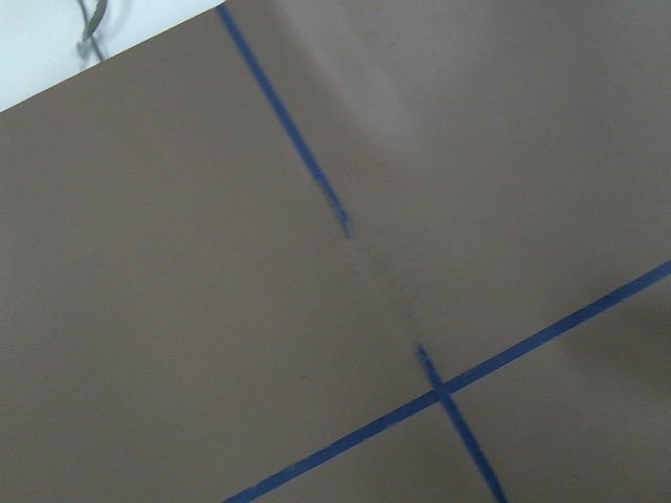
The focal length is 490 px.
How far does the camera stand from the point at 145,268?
40.3 cm

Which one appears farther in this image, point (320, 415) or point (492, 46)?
point (492, 46)

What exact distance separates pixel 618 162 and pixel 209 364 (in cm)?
36.5

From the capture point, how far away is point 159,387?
39.0 cm

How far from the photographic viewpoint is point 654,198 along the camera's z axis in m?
0.392

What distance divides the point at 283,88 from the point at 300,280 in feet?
0.537

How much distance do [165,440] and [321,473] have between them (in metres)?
0.125

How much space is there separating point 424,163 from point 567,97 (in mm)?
131

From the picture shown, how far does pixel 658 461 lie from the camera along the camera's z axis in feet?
1.202

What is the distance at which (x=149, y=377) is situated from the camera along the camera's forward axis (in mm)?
392

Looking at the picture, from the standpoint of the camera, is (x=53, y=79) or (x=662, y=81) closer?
(x=662, y=81)

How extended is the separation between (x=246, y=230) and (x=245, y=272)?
0.116 ft

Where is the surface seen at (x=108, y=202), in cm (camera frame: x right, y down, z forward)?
(-18.9, -4.8, 41.2)

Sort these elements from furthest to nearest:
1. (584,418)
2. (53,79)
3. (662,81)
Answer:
(53,79) > (662,81) > (584,418)

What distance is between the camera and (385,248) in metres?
0.396

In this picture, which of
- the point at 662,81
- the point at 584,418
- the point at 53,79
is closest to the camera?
the point at 584,418

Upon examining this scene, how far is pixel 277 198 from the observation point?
0.405 metres

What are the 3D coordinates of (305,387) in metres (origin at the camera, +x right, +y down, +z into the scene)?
(-0.023, 0.099, 0.385)

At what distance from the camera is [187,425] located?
38.6 cm

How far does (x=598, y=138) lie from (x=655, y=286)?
12.6 centimetres

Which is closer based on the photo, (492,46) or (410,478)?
(410,478)

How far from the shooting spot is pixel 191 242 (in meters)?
0.404

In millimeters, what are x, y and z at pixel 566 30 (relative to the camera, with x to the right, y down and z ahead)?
(195, -193, 413)
